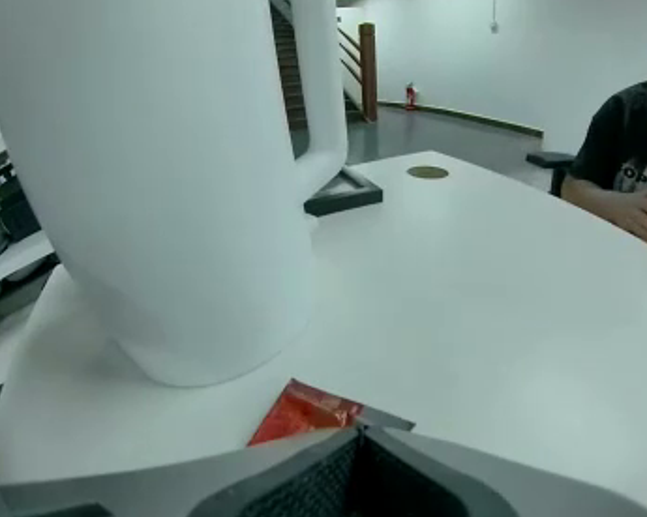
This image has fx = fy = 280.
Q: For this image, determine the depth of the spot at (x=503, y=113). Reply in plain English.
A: Its depth is about 10.1ft.
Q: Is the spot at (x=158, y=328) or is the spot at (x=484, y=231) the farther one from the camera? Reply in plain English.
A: The spot at (x=484, y=231) is deeper.
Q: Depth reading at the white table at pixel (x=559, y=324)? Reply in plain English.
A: Somewhere near 0.5ft.
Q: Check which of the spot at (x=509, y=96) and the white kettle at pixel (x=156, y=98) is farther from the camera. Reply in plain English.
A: The more distant is the spot at (x=509, y=96).
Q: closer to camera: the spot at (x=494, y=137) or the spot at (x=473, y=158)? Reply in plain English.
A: The spot at (x=473, y=158) sits closer.
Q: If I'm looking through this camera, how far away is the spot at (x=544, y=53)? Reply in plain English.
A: 7.4ft from the camera.
